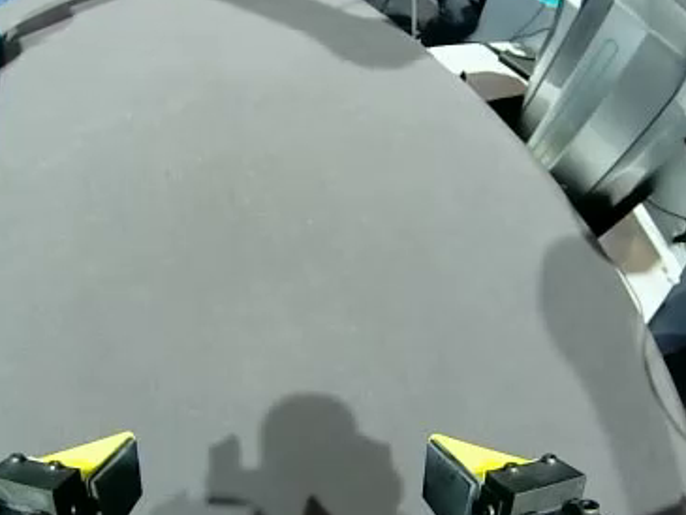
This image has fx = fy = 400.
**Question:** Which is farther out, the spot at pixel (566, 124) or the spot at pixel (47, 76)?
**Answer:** the spot at pixel (566, 124)

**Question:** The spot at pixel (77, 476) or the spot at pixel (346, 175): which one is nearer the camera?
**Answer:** the spot at pixel (77, 476)

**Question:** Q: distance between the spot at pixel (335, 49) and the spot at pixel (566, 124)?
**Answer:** 0.465 m

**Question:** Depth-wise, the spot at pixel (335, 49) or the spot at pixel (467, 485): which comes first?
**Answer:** the spot at pixel (467, 485)

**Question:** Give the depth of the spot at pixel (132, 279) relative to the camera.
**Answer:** 0.296 m

